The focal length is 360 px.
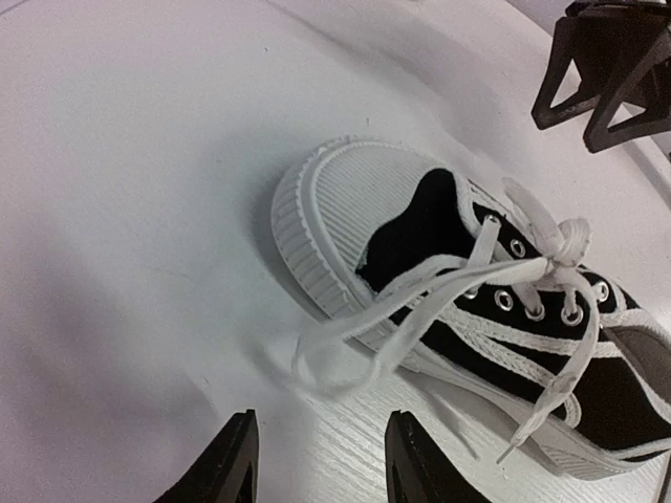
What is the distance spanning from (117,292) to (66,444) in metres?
0.07

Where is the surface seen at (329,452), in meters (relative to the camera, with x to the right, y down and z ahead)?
(0.001, 0.084, 0.129)

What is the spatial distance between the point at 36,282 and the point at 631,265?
0.42m

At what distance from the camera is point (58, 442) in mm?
100

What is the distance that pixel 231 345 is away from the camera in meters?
0.14

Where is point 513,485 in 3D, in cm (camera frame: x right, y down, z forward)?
(9.6, 12.3, 13.7)

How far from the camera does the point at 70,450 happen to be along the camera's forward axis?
0.10 m

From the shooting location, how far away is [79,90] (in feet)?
0.56

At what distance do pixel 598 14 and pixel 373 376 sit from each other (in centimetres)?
24.9

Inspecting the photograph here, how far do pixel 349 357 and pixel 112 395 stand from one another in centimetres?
10.1

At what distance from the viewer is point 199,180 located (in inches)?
6.52

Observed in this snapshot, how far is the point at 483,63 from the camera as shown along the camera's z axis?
29.8 cm

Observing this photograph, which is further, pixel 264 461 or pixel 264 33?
pixel 264 33

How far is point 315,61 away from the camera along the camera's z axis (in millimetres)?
227

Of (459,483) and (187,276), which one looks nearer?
(459,483)

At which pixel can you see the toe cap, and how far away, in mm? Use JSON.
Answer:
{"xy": [341, 204], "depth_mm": 132}

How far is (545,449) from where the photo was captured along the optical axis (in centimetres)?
13.5

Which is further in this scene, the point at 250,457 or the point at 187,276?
the point at 187,276
